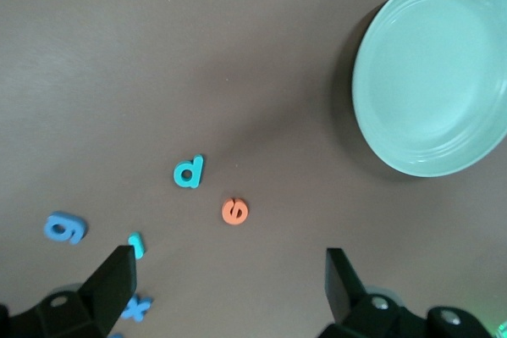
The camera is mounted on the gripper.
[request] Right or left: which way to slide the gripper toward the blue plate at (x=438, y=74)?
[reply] Right
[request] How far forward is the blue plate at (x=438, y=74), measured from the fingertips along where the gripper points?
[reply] ~0.182 meters
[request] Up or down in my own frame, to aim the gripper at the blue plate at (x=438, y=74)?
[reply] Up
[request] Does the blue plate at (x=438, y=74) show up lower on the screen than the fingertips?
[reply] No
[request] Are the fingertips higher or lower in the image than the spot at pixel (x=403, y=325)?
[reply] Higher
